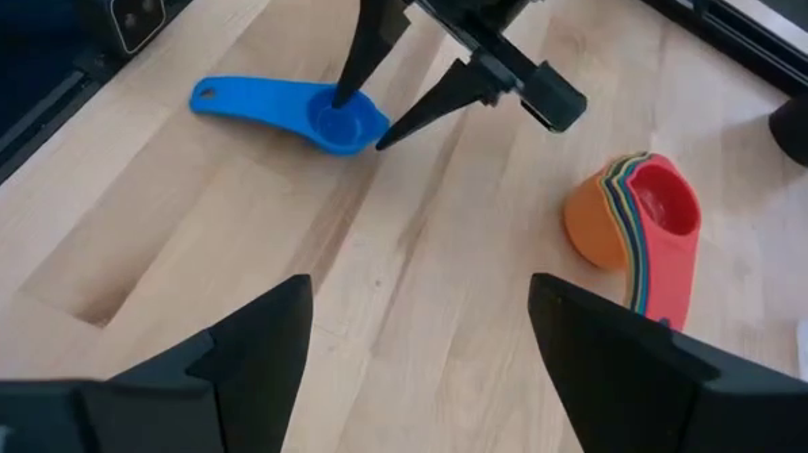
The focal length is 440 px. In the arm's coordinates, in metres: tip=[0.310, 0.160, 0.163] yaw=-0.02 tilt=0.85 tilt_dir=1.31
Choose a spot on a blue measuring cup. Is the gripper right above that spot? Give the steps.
Blue measuring cup: at (286, 104)
Where the gripper would land: (319, 371)
Offset right in the image ≈ -0.036 m
Offset up in the image ≈ 0.161 m
Image right, in the arm's axes = (cos(yaw), sin(yaw)) = (cos(-0.02), sin(-0.02)) = (1.000, -0.020)
Image up, in the arm's axes = (-sin(yaw), cos(yaw)) = (0.020, 1.000)
Move = offset right × image right + offset up × image up = -0.036 × (1.000, -0.020) + 0.161 × (0.020, 1.000) = (-0.033, 0.162) m
Target = tip + move = (0.310, 0.160) + (-0.033, 0.162) = (0.277, 0.322) m
Distance to move = √((-0.033)² + 0.162²) = 0.165 m
Lined up (within 0.02 m)? 0.165 ≥ 0.02, so no
